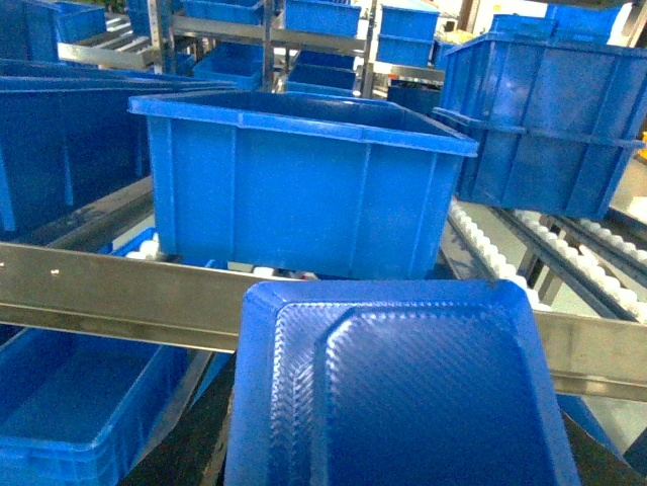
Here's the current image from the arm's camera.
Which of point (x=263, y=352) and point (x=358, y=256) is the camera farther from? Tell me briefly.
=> Point (x=358, y=256) is further.
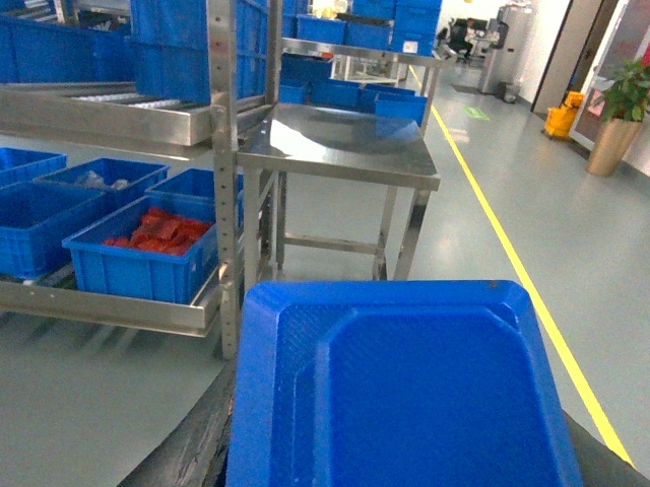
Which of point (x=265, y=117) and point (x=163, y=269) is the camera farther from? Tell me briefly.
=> Point (x=265, y=117) is further.
